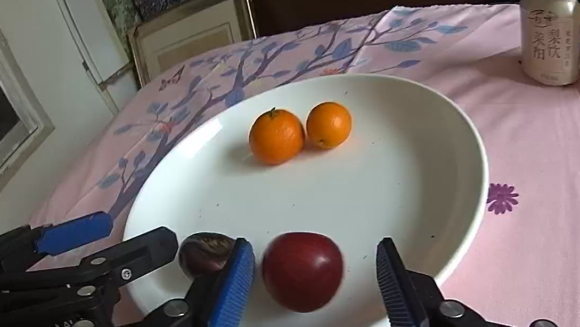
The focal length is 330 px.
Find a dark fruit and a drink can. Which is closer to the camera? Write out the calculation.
Dark fruit: at (303, 265), depth ≈ 13.7 cm
Drink can: at (552, 27), depth ≈ 21.3 cm
Comparison: 13.7 < 21.3
Closer to the camera: dark fruit
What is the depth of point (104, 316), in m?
0.089
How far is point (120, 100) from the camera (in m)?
1.314
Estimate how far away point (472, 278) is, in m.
0.155
